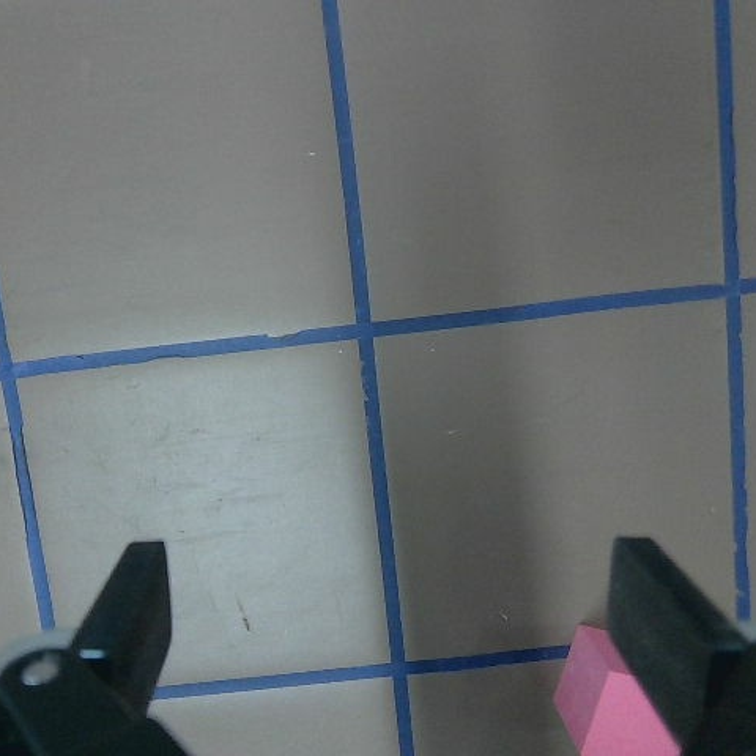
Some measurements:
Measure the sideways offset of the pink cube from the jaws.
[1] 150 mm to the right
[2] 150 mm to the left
[1] 150 mm to the right
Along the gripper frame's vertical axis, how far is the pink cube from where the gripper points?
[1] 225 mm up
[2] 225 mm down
[2] 225 mm down
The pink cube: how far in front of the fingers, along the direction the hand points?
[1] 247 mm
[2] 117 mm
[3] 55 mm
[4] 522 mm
[1] 247 mm
